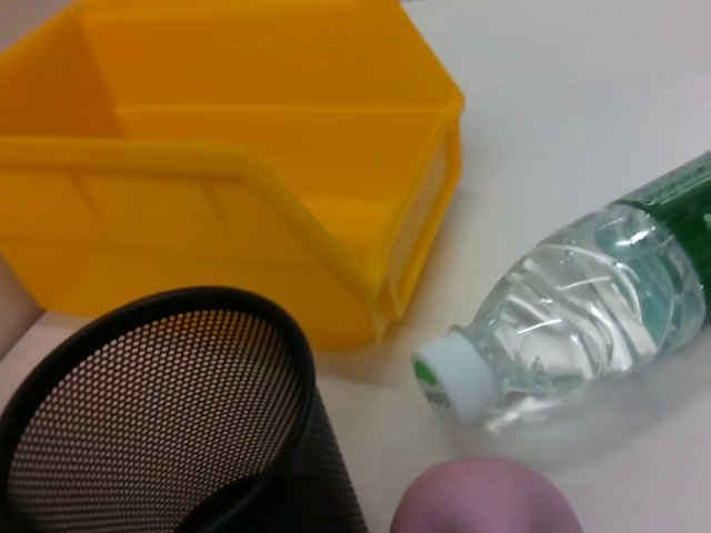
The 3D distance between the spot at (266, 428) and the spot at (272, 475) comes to 8 centimeters.
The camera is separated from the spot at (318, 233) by 24 centimeters.
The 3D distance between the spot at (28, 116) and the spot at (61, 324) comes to 11 centimeters.
